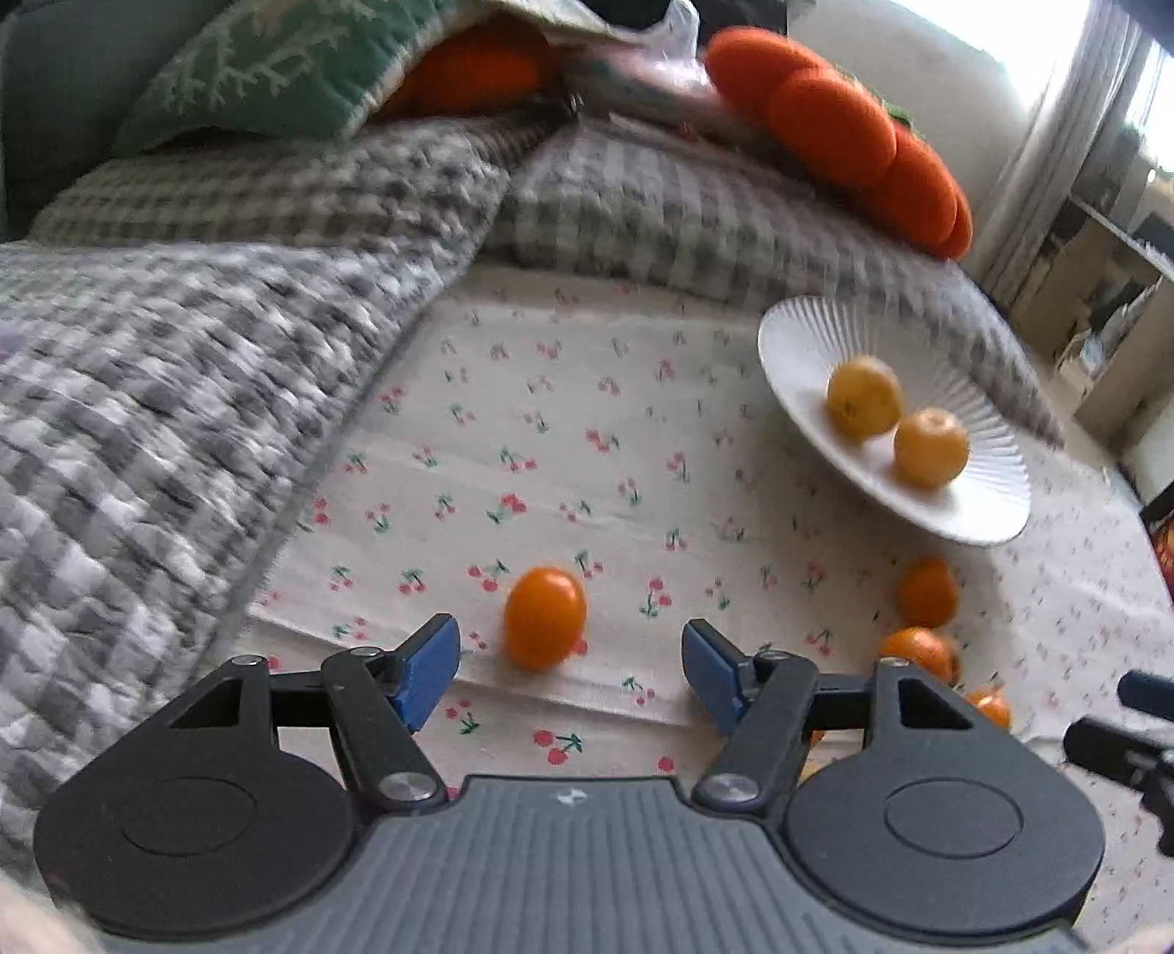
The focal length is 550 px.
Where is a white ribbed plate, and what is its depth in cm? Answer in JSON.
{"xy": [799, 344], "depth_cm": 32.4}
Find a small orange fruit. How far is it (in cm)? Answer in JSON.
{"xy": [545, 618], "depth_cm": 18.6}
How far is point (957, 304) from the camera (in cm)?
38.6
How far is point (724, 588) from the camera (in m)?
0.237
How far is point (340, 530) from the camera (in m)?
0.222
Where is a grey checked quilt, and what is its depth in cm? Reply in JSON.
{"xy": [147, 410], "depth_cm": 17.1}
